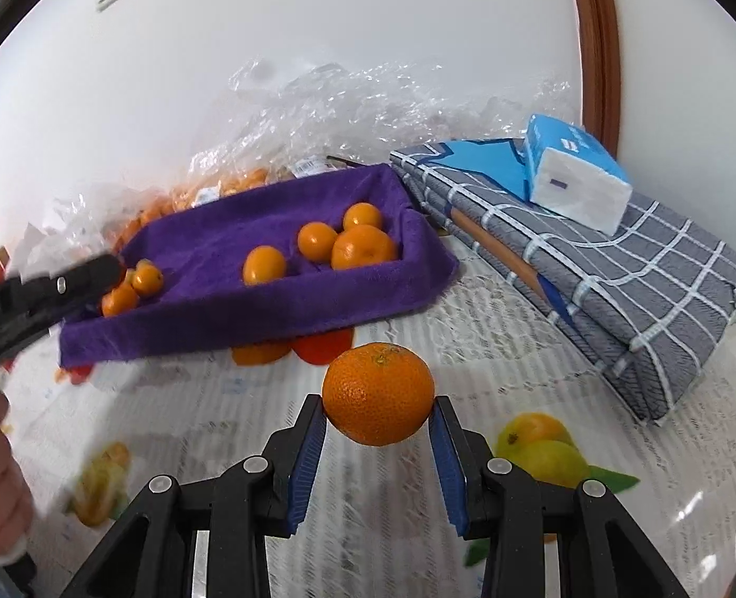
the point at (168,262) depth - 318 millimetres
estimated 3D distance, the point at (231,132) to the point at (492,229) - 436 millimetres
the point at (645,346) to the point at (417,589) depth separation - 28 millimetres
measured depth of the point at (492,229) - 201 millimetres
viewer distance to the point at (240,188) - 396 millimetres
lens-to-point at (319,58) distance - 391 millimetres
